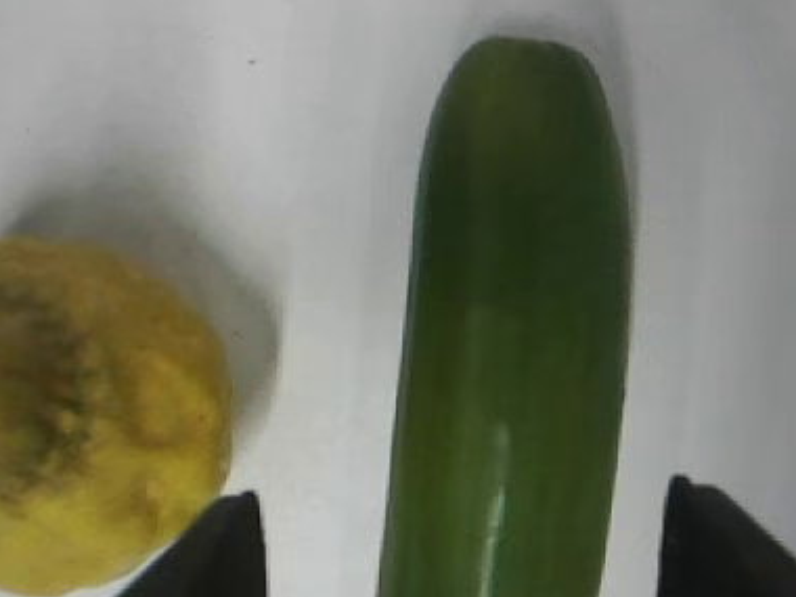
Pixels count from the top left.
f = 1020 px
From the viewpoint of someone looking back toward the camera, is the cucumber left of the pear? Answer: yes
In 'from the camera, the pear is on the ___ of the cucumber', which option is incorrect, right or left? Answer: right
